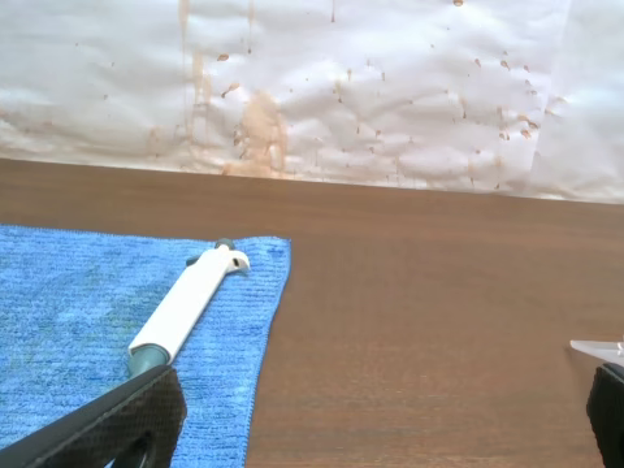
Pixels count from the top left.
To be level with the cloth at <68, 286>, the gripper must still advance 21.6 cm.
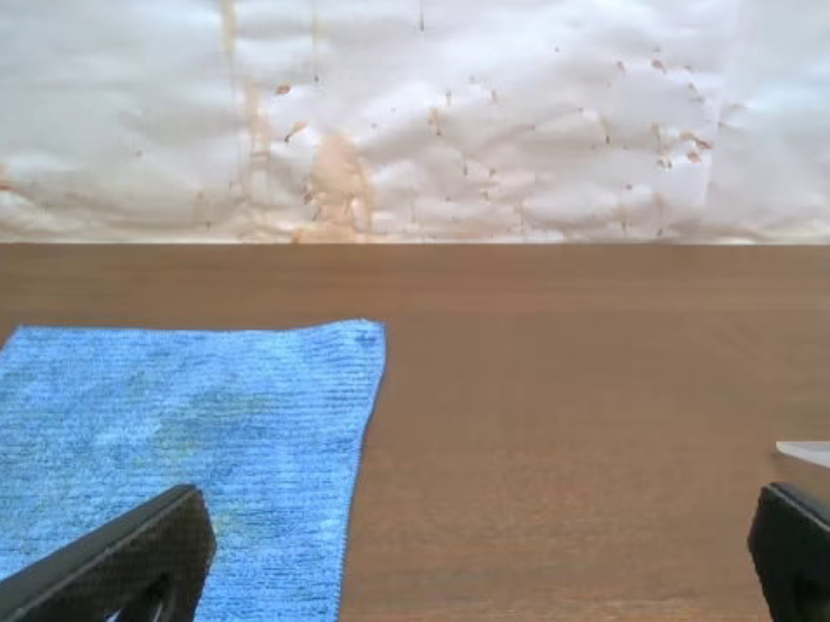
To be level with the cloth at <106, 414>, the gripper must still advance 21.2 cm.
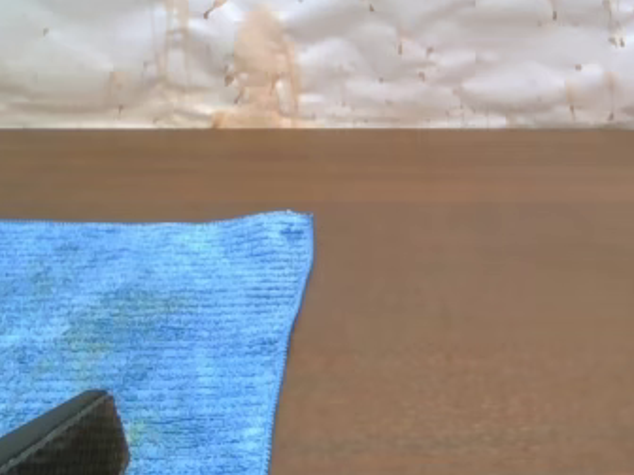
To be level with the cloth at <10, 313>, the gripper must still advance 21.1 cm.
